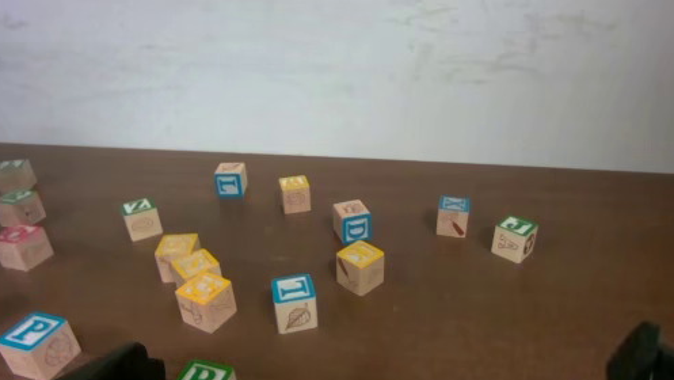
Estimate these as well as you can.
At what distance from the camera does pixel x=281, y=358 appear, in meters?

0.311

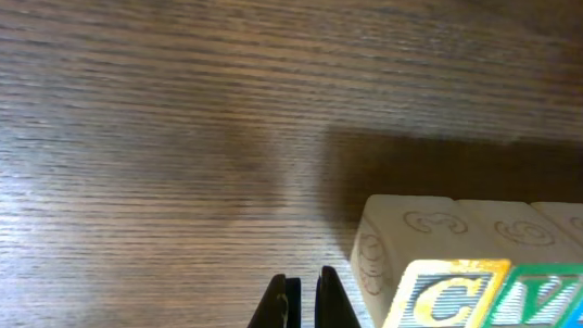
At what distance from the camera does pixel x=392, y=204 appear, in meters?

0.106

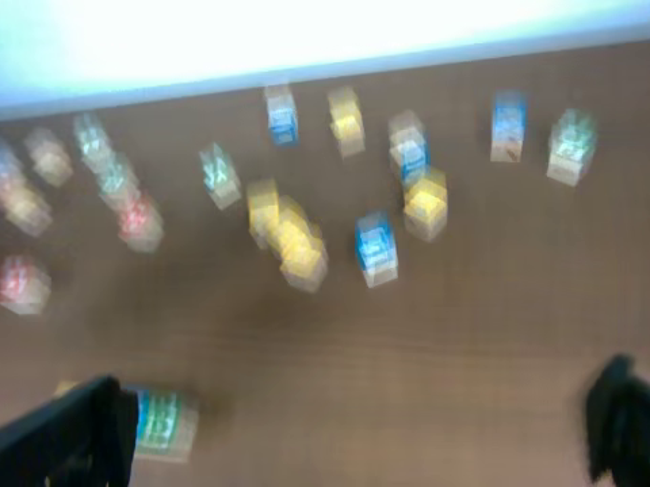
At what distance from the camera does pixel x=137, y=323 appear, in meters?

0.445

